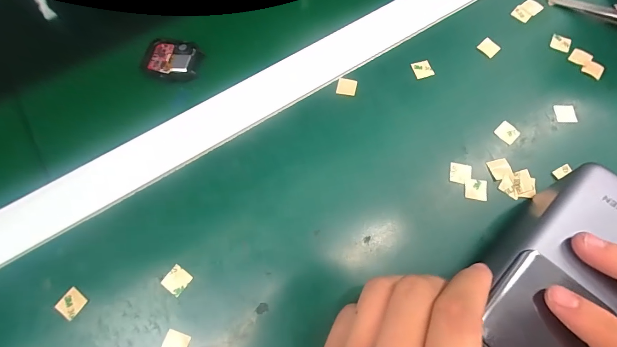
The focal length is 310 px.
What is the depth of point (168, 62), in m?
0.259
